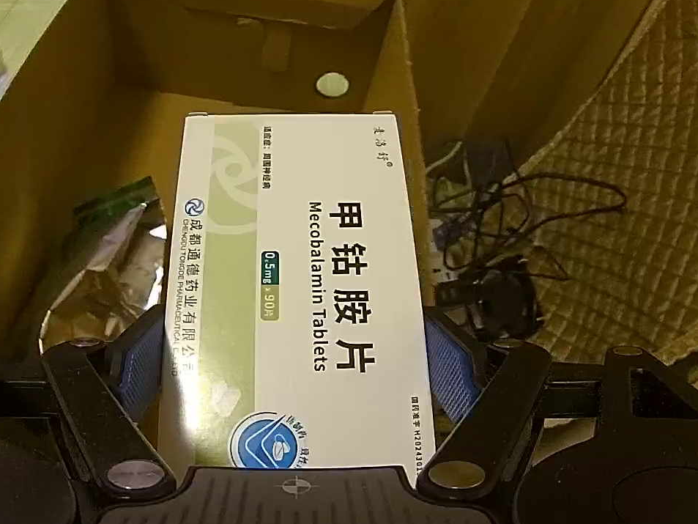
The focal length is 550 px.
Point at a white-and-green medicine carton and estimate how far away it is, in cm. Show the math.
Pixel: (294, 308)
Edges: (165, 290), (419, 298)
Span in the image = √((419 − 165)² + (298 − 290)²) = 254 px
True span ≈ 6.2 cm
Depth = focal length × true span ÷ span in the image = 550 × 6.2 ÷ 254 = 13.4 cm
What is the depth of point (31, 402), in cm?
8.1
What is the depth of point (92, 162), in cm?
38.2
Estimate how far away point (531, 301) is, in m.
0.711
